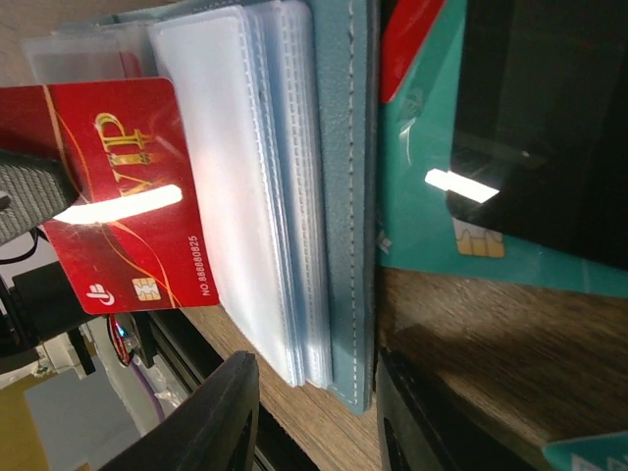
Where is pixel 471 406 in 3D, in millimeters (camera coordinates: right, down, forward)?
(34, 37, 81)

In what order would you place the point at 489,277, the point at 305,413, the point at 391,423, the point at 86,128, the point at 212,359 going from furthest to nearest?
the point at 212,359 → the point at 305,413 → the point at 86,128 → the point at 391,423 → the point at 489,277

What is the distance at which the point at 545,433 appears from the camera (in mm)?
70

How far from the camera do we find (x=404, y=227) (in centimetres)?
7.6

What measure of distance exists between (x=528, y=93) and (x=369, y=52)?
0.086 feet

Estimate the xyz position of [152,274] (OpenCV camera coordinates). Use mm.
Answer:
(-58, 14, 138)

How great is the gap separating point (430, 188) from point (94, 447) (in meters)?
4.012

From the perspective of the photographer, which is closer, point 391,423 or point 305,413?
point 391,423

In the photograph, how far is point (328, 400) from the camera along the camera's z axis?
0.423 ft

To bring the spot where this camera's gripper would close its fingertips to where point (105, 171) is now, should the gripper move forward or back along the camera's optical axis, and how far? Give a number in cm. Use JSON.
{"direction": "forward", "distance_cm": 2.5}

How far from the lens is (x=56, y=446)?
3.085 metres

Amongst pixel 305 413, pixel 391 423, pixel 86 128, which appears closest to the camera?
pixel 391 423

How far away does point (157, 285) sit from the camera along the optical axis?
0.459 ft

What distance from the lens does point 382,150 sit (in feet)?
0.241

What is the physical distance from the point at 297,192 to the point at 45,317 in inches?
13.00

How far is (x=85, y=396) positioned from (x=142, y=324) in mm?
3757

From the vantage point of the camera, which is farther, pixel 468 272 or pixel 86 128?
pixel 86 128

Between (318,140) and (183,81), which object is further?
(183,81)

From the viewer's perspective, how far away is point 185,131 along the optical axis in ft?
0.379

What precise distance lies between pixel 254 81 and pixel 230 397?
0.059 meters

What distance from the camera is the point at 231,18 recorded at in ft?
0.230

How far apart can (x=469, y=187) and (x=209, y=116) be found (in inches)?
2.54

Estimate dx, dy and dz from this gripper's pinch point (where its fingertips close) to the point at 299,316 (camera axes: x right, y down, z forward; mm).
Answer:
(-5, -14, 2)

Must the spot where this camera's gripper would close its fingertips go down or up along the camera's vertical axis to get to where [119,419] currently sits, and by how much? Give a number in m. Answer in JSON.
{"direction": "down", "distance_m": 1.574}

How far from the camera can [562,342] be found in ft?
0.202

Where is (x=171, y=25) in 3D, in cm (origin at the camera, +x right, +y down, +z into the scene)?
(-3.6, -5.3, 9.6)

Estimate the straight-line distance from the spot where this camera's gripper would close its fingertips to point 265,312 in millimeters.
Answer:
22
